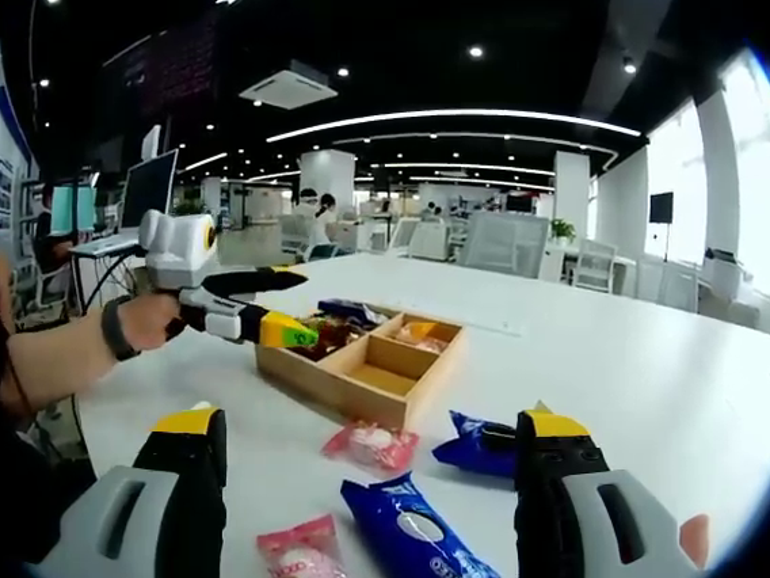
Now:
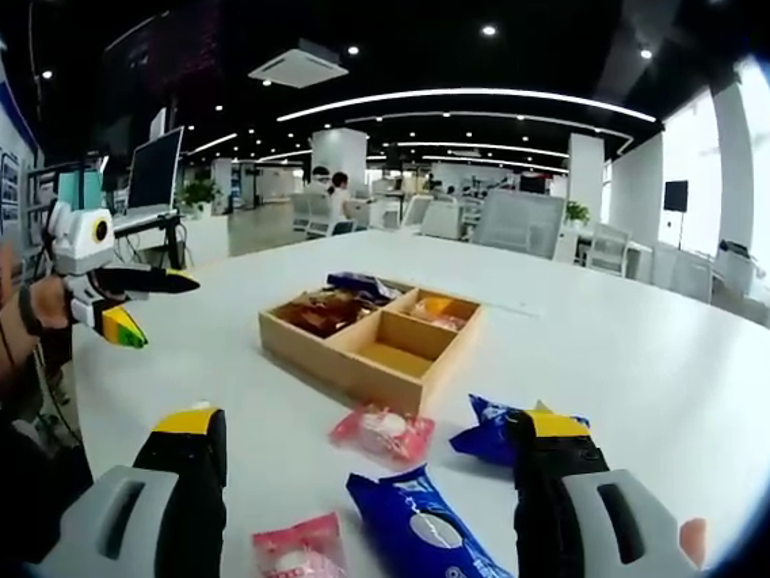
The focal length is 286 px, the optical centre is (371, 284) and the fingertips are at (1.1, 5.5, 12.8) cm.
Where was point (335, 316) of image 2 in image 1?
[326, 341]
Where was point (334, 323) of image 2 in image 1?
[325, 347]
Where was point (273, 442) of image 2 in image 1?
[271, 456]
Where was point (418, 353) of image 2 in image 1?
[403, 374]
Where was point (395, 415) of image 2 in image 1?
[382, 430]
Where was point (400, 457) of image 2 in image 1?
[387, 467]
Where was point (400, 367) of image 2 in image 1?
[386, 386]
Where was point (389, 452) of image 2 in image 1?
[378, 463]
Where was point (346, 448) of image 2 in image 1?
[339, 460]
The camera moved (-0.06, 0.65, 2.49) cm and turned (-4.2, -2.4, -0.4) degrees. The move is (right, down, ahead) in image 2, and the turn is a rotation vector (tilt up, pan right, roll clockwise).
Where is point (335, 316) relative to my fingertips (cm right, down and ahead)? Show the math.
In image 1: (326, 341)
Lens distortion: small
Corrected for the turn = (326, 341) rotated by (4.2, 2.4, 0.4) degrees = (338, 319)
Disparity in x = 338 - 335 = 3 px, too small to triangulate
Depth ≈ 30.4 cm
Right of the camera = (x - centre x) * depth / focal length = (335 - 371) * 30.4 / 286 = -3.8 cm
Down from the camera = (y - centre y) * depth / focal length = (316 - 284) * 30.4 / 286 = 3.4 cm
From the fingertips = (right, down, depth) - fingertips = (-3.8, 3.4, 30.4) - (1.1, 5.5, 12.8) = (-4.9, -2.1, 17.6) cm
Between the fingers? no
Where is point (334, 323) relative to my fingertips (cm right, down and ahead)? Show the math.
In image 1: (325, 347)
Lens distortion: small
Corrected for the turn = (325, 347) rotated by (4.2, 2.4, 0.4) degrees = (337, 325)
Disparity in x = 337 - 334 = 3 px, too small to triangulate
Depth ≈ 29.7 cm
Right of the camera = (x - centre x) * depth / focal length = (334 - 371) * 29.7 / 286 = -3.8 cm
Down from the camera = (y - centre y) * depth / focal length = (323 - 284) * 29.7 / 286 = 4.0 cm
From the fingertips = (right, down, depth) - fingertips = (-3.8, 4.0, 29.7) - (1.1, 5.5, 12.8) = (-4.9, -1.5, 16.9) cm
Between the fingers? no
